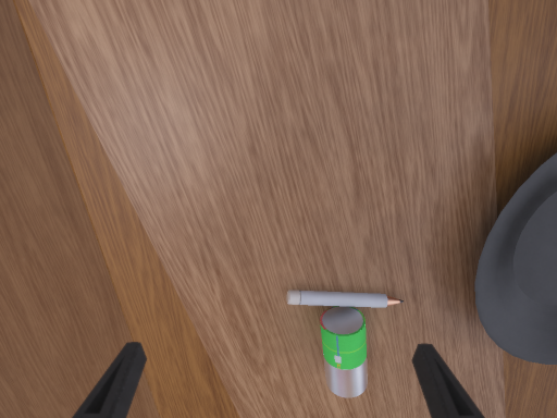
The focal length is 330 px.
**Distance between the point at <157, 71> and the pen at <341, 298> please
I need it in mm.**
194mm.

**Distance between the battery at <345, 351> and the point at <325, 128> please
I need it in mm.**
154mm.

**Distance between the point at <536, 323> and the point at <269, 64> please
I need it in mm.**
295mm.

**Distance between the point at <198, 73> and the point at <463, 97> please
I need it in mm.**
165mm.

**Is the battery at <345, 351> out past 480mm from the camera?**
Nope.

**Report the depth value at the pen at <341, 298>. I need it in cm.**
24.8cm.

